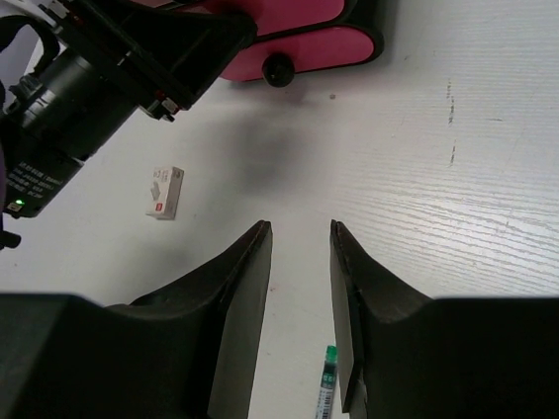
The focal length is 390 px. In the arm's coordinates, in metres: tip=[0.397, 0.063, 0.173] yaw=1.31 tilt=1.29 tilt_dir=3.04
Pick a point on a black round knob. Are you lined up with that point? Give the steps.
Black round knob: pixel (278, 68)
Spot straight below the gripper: (414, 280)
Gap right in the image ≈ -0.094 m
Gap up in the image ≈ 0.186 m
Image right, in the arm's axes = (cos(yaw), sin(yaw)) = (cos(1.31), sin(1.31)) = (0.258, 0.966)
Image up, in the arm's axes = (-sin(yaw), cos(yaw)) = (-0.966, 0.258)
Move = gap right × image right + gap up × image up = -0.094 × (0.258, 0.966) + 0.186 × (-0.966, 0.258) = (-0.204, -0.043) m
Goal = tip + move = (0.397, 0.063) + (-0.204, -0.043) = (0.193, 0.020) m
Distance to move = √((-0.204)² + (-0.043)²) = 0.208 m
Lined up (within 0.02 m)? 0.208 ≥ 0.02, so no
